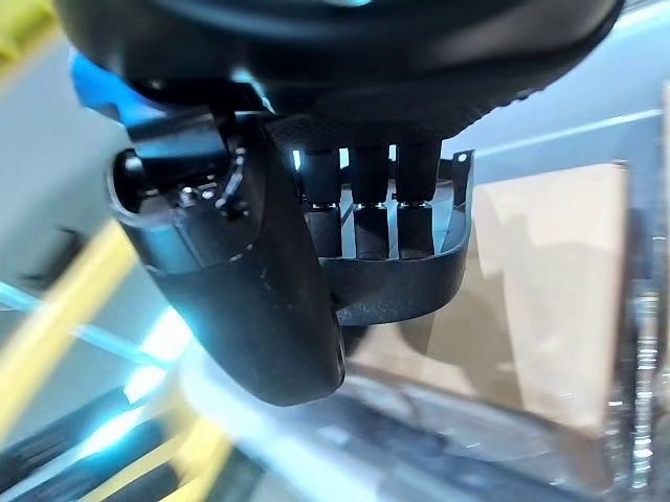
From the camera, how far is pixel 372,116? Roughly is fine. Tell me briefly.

6 cm or so.

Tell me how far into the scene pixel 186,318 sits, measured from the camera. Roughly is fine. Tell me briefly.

Around 7 cm.

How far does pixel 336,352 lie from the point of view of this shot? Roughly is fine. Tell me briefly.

9 cm.

